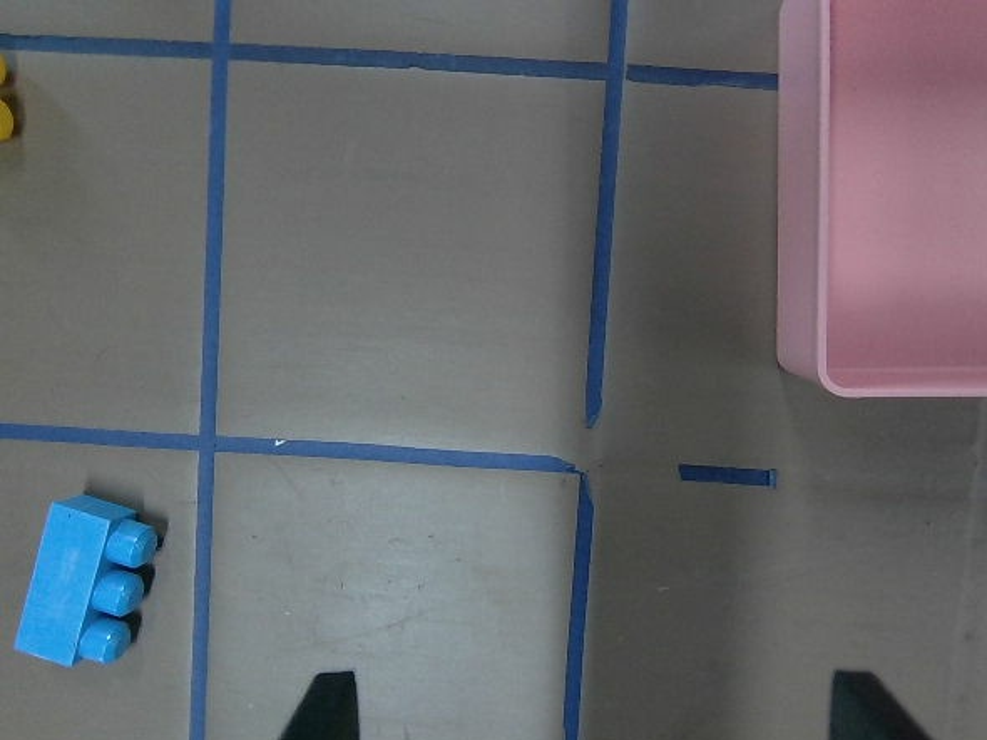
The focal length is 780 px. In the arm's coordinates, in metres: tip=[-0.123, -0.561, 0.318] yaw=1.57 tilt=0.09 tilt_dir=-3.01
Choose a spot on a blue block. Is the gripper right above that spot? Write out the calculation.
Blue block: at (87, 583)
Spot straight below the gripper: (570, 486)
Gap right in the picture ≈ -0.291 m
Gap up in the picture ≈ -0.050 m
Picture right, in the arm's axes = (cos(yaw), sin(yaw)) = (cos(1.57), sin(1.57)) = (0.001, 1.000)
Picture up, in the arm's axes = (-sin(yaw), cos(yaw)) = (-1.000, 0.001)
Move = gap right × picture right + gap up × picture up = -0.291 × (0.001, 1.000) + (-0.050) × (-1.000, 0.001) = (0.050, -0.291) m
New position = tip + move = (-0.123, -0.561) + (0.050, -0.291) = (-0.073, -0.852) m
Length of the move = √(0.050² + (-0.291)²) = 0.295 m
Lined up (within 0.02 m)? 0.295 ≥ 0.02, so no
